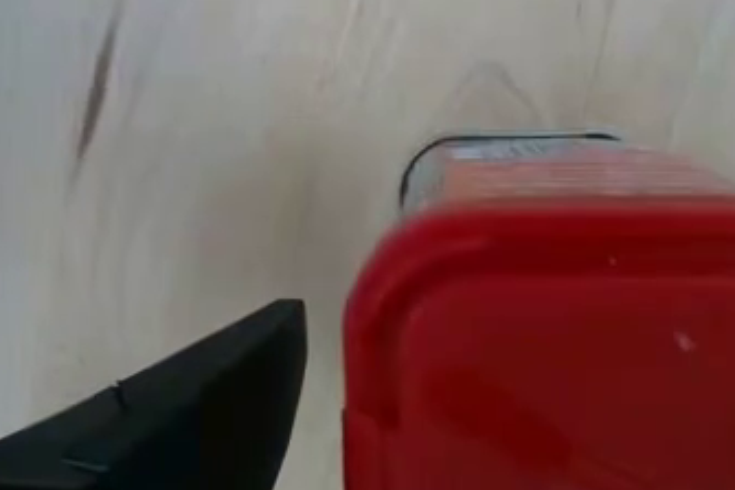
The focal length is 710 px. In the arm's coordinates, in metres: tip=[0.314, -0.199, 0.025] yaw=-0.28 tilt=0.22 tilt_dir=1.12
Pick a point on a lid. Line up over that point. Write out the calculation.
Lid: pixel (628, 357)
Going straight down, the gripper lands at: (517, 333)
Gap right in the picture ≈ 0.003 m
Gap up in the picture ≈ 0.014 m (measured in the arm's xy plane; from this camera angle, the point appears below the landing spot)
Picture right, in the arm's axes = (cos(yaw), sin(yaw)) = (cos(-0.28), sin(-0.28)) = (0.961, -0.276)
Picture up, in the arm's axes = (-sin(yaw), cos(yaw)) = (0.276, 0.961)
Move = gap right × picture right + gap up × picture up = 0.003 × (0.961, -0.276) + 0.014 × (0.276, 0.961) = (0.007, 0.013) m
Goal = tip + move = (0.314, -0.199) + (0.007, 0.013) = (0.321, -0.186) m
Length of the move = √(0.007² + 0.013²) = 0.015 m
Already lined up (within 0.02 m)? 0.015 < 0.02, so yes
